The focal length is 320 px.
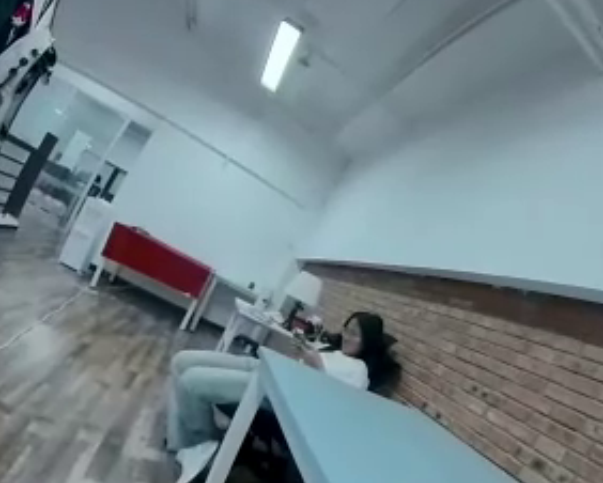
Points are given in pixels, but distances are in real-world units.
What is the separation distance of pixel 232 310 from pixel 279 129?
2578 millimetres

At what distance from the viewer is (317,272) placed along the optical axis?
12.685ft

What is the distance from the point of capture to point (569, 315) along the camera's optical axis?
902 mm

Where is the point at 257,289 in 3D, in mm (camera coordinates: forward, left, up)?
(4434, 600, -632)

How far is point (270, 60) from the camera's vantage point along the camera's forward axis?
3.398 m

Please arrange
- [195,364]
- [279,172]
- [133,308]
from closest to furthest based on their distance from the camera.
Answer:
1. [195,364]
2. [133,308]
3. [279,172]

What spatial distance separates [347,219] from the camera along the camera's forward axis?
3457mm

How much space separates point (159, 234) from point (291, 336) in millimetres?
3233

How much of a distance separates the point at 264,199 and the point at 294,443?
13.820 ft

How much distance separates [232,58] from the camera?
178.23 inches

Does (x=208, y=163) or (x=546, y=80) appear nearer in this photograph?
(x=546, y=80)

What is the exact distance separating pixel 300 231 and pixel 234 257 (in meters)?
0.969

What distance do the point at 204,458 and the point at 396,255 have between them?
1.609 m

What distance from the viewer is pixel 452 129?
2453 millimetres

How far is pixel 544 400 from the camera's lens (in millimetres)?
794

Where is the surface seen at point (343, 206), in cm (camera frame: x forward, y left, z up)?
(388.2, -47.7, 42.0)

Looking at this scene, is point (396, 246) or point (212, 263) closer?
point (396, 246)

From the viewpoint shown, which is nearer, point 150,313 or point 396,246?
point 396,246

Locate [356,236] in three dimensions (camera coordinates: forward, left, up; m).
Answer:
(2.938, -0.482, 0.057)

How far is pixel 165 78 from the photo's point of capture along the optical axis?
14.422 feet

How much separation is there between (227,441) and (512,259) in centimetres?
130.9

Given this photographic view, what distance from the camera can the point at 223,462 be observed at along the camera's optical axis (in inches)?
37.89

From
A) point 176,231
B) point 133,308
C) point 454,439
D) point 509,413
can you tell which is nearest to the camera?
point 509,413
